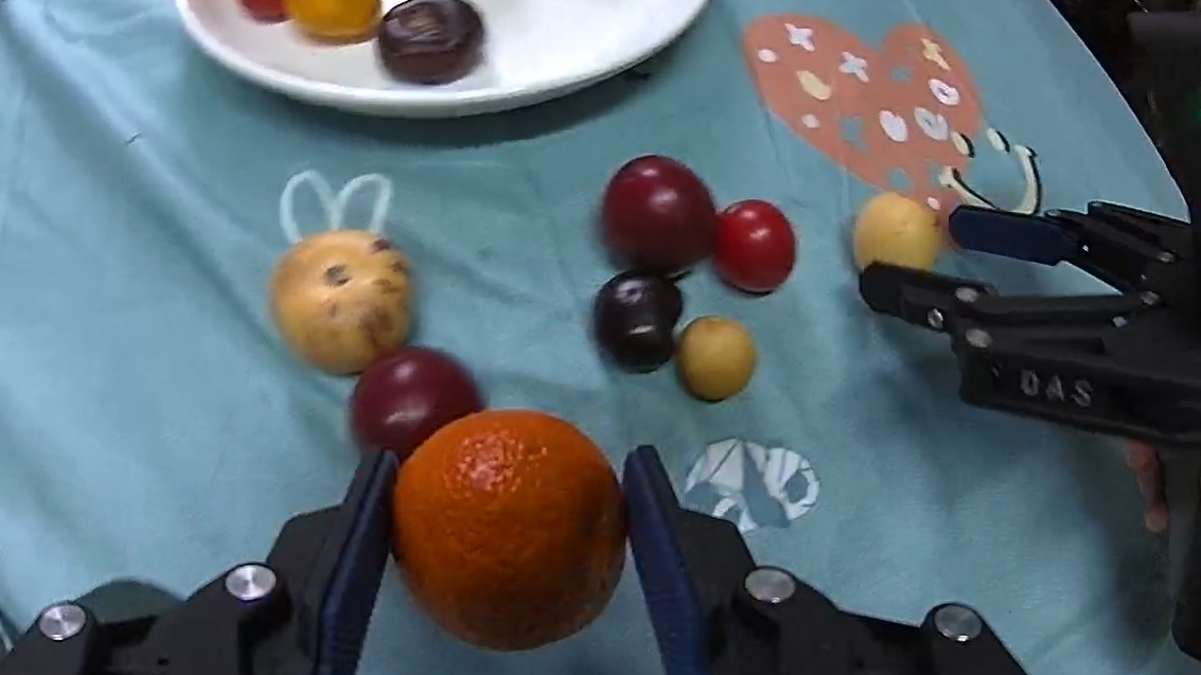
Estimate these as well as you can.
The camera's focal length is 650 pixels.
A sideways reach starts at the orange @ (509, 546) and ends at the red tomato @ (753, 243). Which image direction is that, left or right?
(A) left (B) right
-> B
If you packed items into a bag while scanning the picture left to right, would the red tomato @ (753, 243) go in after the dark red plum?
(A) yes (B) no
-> A
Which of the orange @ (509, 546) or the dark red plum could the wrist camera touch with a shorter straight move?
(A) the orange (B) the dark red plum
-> A
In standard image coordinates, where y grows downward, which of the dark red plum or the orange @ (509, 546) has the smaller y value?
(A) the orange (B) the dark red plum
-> B
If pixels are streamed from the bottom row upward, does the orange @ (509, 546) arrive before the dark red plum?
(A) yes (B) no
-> A
